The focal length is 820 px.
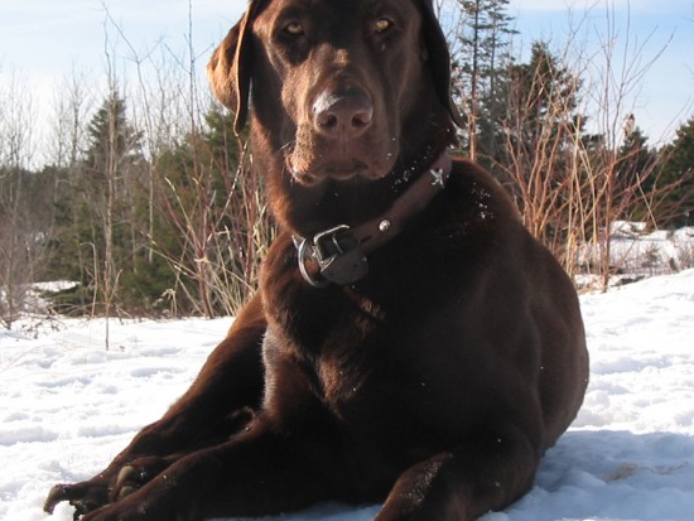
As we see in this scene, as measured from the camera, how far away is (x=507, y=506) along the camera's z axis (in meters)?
2.08

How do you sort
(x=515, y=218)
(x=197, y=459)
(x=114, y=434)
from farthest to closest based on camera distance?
(x=114, y=434)
(x=515, y=218)
(x=197, y=459)

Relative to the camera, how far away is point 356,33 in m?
2.48

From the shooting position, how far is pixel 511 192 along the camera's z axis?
360 inches

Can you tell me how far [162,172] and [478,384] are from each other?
32.1 feet

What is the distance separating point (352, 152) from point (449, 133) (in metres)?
0.51

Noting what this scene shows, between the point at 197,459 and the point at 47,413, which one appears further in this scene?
the point at 47,413

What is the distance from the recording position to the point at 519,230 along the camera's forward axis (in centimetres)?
261

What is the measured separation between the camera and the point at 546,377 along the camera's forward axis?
2604 mm

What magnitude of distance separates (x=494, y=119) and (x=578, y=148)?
15.9 feet

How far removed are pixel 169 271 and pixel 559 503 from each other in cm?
1326

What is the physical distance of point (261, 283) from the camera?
263cm

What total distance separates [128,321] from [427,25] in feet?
21.5

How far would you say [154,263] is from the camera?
16155 millimetres

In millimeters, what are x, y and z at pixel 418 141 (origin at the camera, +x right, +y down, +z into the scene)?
(223, -371, 2542)

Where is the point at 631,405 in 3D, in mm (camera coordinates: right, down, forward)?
(1210, 617, 3470)

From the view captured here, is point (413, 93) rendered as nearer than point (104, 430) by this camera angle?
Yes

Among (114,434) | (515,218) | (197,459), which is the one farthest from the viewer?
(114,434)

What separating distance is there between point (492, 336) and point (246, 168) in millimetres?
5639

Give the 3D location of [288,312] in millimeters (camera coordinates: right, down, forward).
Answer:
(-172, 152, 2406)

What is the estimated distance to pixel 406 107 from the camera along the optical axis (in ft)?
8.46

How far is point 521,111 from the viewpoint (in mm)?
8741

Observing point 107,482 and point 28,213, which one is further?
point 28,213
